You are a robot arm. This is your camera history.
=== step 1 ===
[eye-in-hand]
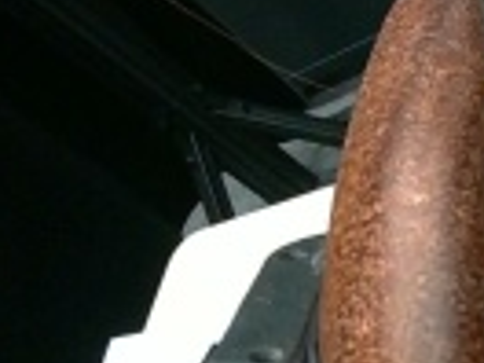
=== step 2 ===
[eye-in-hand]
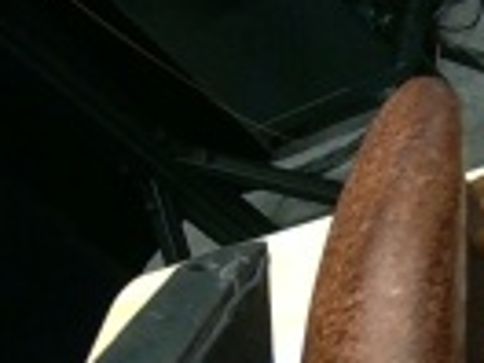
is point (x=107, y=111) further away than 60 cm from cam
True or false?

true

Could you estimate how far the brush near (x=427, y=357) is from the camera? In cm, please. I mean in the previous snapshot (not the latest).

6 cm or so.

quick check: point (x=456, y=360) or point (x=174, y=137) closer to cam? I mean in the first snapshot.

The closer one is point (x=456, y=360).

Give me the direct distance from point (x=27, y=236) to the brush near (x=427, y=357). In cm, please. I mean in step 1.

Looks like 147 cm.

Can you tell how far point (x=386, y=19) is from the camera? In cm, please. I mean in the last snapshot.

It's roughly 170 cm from the lens.

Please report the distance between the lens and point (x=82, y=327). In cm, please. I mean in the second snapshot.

Roughly 160 cm.

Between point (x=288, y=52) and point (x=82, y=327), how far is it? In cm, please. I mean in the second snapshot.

Estimated: 66 cm.

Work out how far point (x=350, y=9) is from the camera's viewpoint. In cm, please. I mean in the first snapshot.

The depth is 161 cm.

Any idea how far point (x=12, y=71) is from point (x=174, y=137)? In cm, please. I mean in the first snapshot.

About 29 cm, straight-line.

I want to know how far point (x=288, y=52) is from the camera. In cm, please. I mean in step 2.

About 163 cm from the camera.

